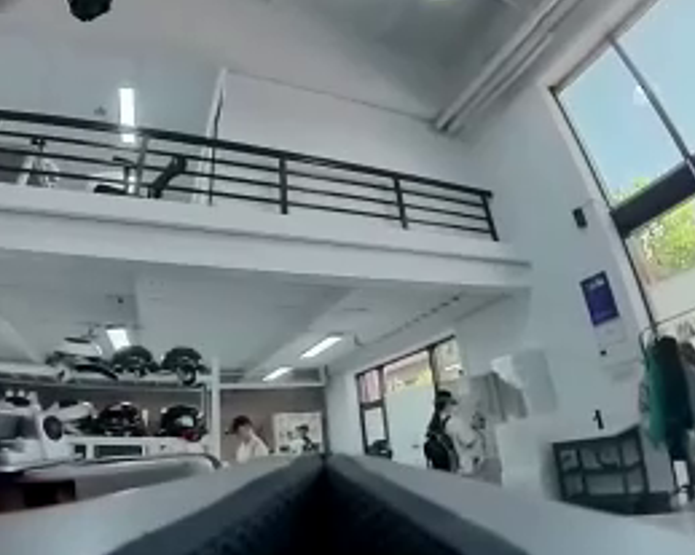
Depth check: is the point at (60,57) in front of the point at (250,392) from the camera's point of view?
A: Yes
B: No
Answer:
A
From where the camera stands, is the point at (564,446) or the point at (317,140) closer?
A: the point at (317,140)
B: the point at (564,446)
Answer:
B
Estimate depth: the point at (634,293).
A: 4.5 ft
B: 9.9 ft
Answer:
B
Tell me how far into the scene the point at (368,138) sits, measured from the camera.
A: 26.8 ft
B: 13.6 ft
C: 6.9 ft
Answer:
B
distance from camera to the point at (4,49)?
A: 19.8 ft
B: 11.8 ft
Answer:
B
